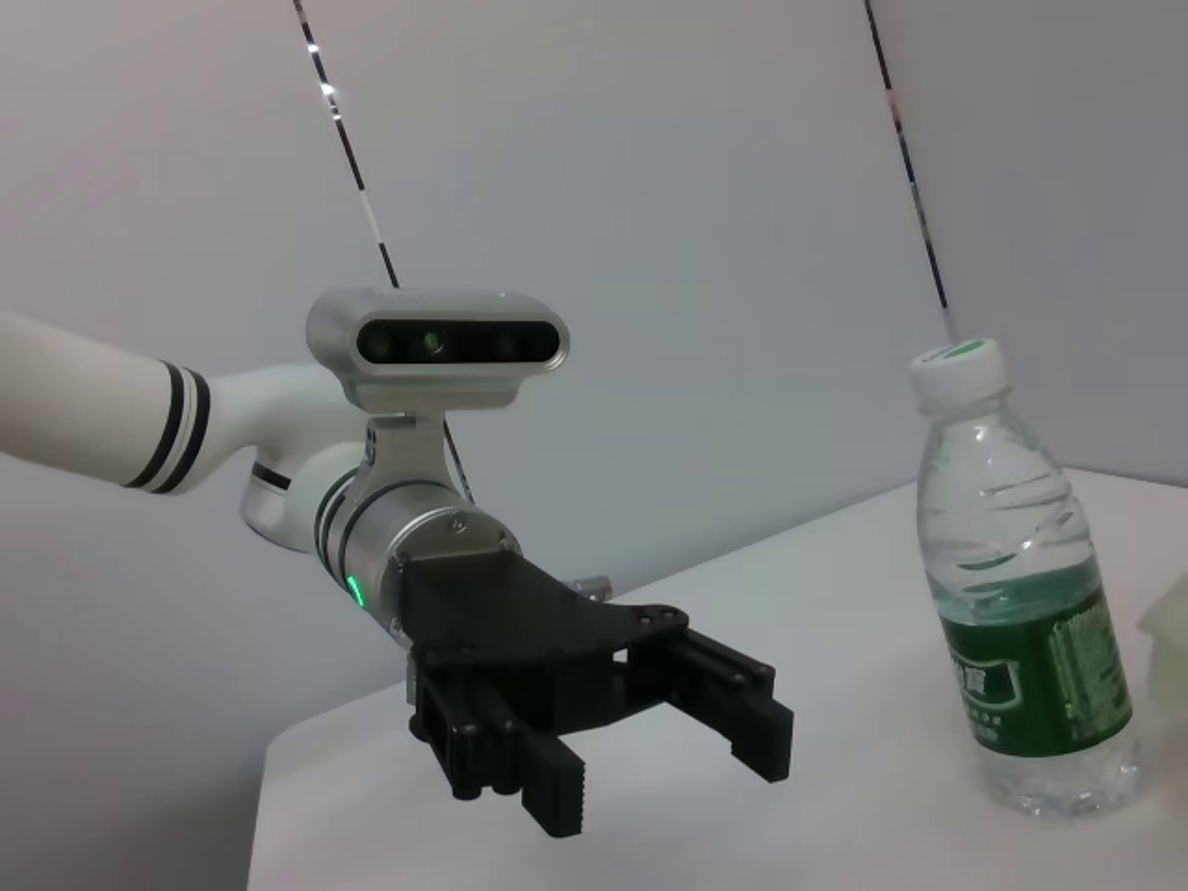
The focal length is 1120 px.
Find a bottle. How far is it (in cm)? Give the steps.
Position in the image: (1021, 615)
Opposite edges: (950, 346), (1080, 813)
Size in the image = √((1080 − 950)² + (813 − 346)²) = 485 px
Real size ≈ 18.3 cm
Depth = focal length × real size ÷ size in the image = 1120 × 18.3 ÷ 485 = 42.3 cm
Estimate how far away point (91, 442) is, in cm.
47.9
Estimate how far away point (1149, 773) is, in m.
0.444
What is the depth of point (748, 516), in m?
0.925
